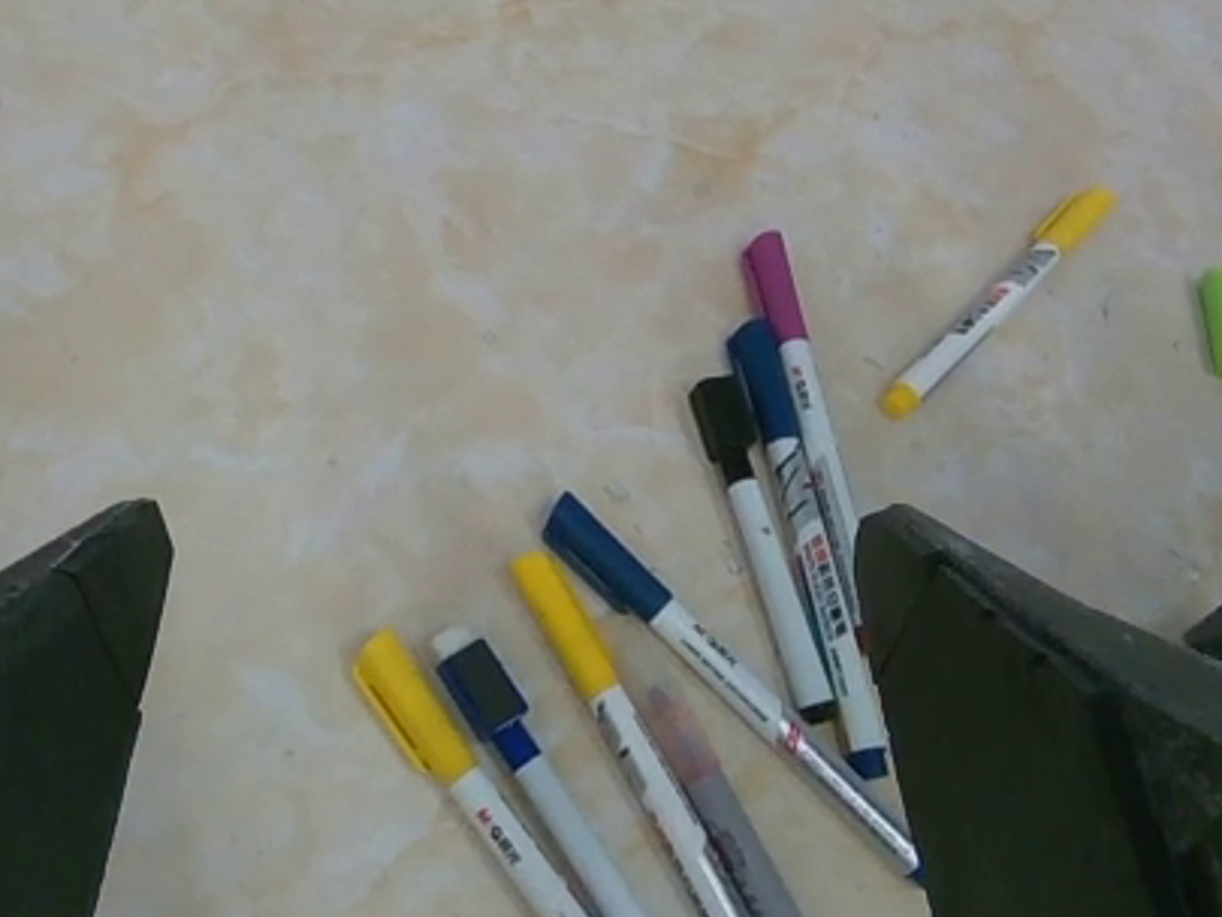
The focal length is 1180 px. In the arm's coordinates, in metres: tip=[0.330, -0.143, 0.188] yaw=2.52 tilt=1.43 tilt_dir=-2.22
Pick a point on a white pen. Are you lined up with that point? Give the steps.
White pen: pixel (583, 653)
Spot straight below the gripper: (391, 818)
Gap right in the image ≈ 0.047 m
Gap up in the image ≈ 0.041 m
Image right, in the arm's axes = (cos(yaw), sin(yaw)) = (cos(2.52), sin(2.52)) = (-0.813, 0.582)
Image up, in the arm's axes = (-sin(yaw), cos(yaw)) = (-0.582, -0.813)
Move = gap right * image right + gap up * image up = 0.047 * (-0.813, 0.582) + 0.041 * (-0.582, -0.813) = (-0.062, -0.006) m
New position = tip + move = (0.330, -0.143) + (-0.062, -0.006) = (0.268, -0.149) m
Distance to move = sqrt((-0.062)^2 + (-0.006)^2) = 0.062 m
Lined up (within 0.02 m)? 0.062 >= 0.02, so no
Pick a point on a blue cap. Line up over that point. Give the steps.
Blue cap: pixel (583, 541)
Spot straight below the gripper: (391, 818)
Gap right in the image ≈ 0.048 m
Gap up in the image ≈ 0.072 m
Image right, in the arm's axes = (cos(yaw), sin(yaw)) = (cos(2.52), sin(2.52)) = (-0.813, 0.582)
Image up, in the arm's axes = (-sin(yaw), cos(yaw)) = (-0.582, -0.813)
Move = gap right * image right + gap up * image up = 0.048 * (-0.813, 0.582) + 0.072 * (-0.582, -0.813) = (-0.081, -0.031) m
New position = tip + move = (0.330, -0.143) + (-0.081, -0.031) = (0.249, -0.174) m
Distance to move = sqrt((-0.081)^2 + (-0.031)^2) = 0.087 m
Already lined up (within 0.02 m)? 0.087 >= 0.02, so no
